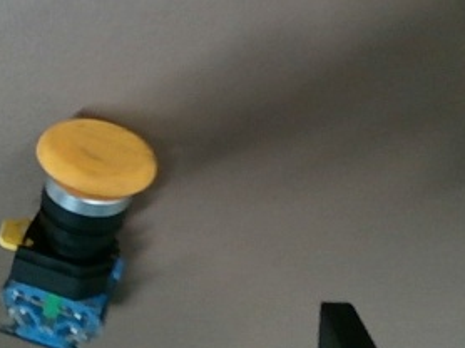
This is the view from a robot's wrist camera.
(1) The smooth orange-yellow round cap less wide than 0.019 m? Answer yes or no.
Solution: No
(2) Camera distance of the smooth orange-yellow round cap? Report lengths in meters.
Solution: 0.207 m
